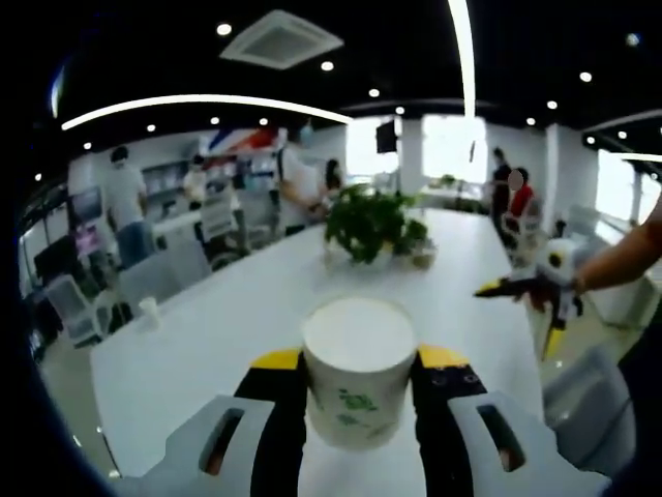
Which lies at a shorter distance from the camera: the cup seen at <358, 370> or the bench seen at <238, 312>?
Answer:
The cup, by the look of it.
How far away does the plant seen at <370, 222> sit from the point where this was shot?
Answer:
68.7 cm, roughly.
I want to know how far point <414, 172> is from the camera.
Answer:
Looks like 525.8 cm.
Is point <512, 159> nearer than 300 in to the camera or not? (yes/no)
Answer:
Yes
